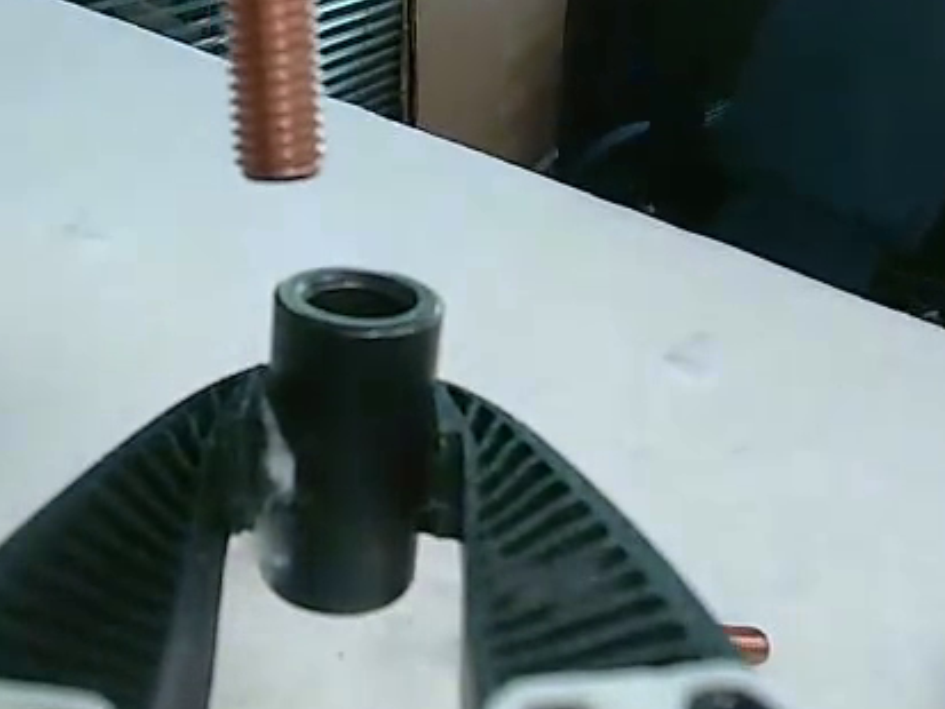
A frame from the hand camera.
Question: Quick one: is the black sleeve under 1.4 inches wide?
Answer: Yes

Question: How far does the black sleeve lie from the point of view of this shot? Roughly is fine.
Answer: 5 inches

